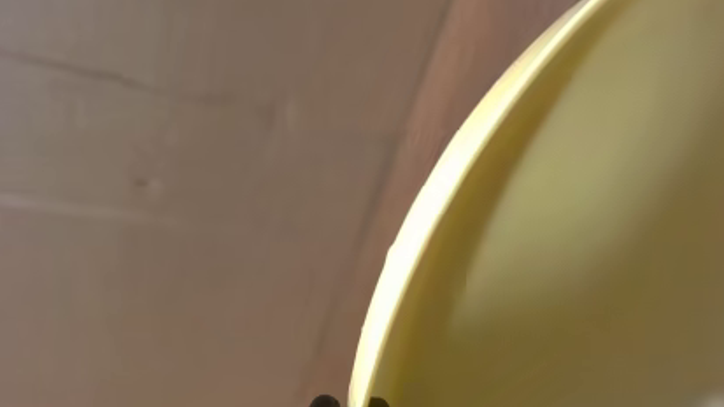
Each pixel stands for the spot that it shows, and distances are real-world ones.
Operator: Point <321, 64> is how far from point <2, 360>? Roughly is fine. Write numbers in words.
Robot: four hundred seventy millimetres
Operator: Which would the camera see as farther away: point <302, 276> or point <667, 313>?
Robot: point <302, 276>
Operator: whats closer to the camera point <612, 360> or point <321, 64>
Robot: point <612, 360>
